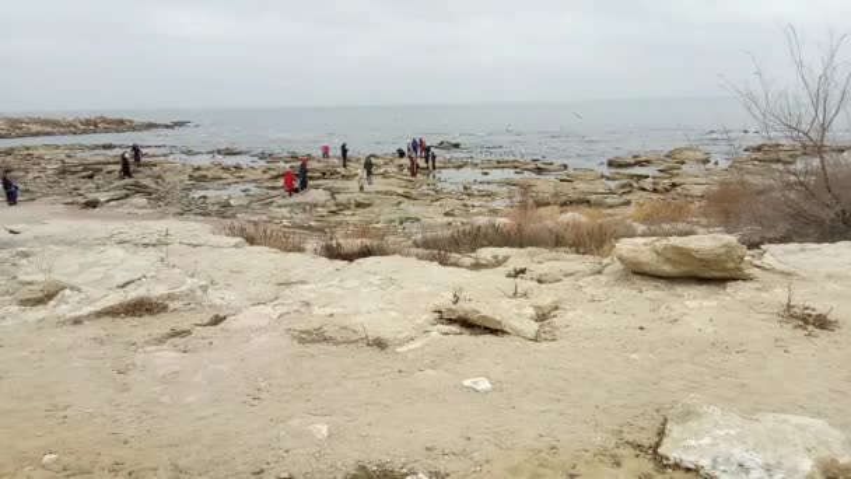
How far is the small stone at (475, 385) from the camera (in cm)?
485.5
